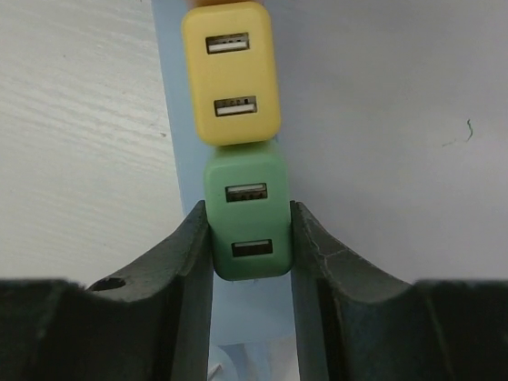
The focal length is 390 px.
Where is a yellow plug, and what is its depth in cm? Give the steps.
Position in the image: (225, 30)
Endpoints: (223, 5), (240, 143)
Size in the image = sqrt((240 - 223)^2 + (143 - 5)^2) = 139 px
Real size ≈ 3.9 cm
Distance = focal length * real size / size in the image = 390 * 3.9 / 139 = 10.9 cm
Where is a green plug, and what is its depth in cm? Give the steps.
Position in the image: (246, 174)
Endpoints: (242, 144), (255, 278)
Size in the image = sqrt((255 - 242)^2 + (278 - 144)^2) = 135 px
Real size ≈ 4.2 cm
Distance = focal length * real size / size in the image = 390 * 4.2 / 135 = 12.1 cm
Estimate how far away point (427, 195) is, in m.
0.202
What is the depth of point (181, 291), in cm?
7.2
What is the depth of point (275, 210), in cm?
12.1
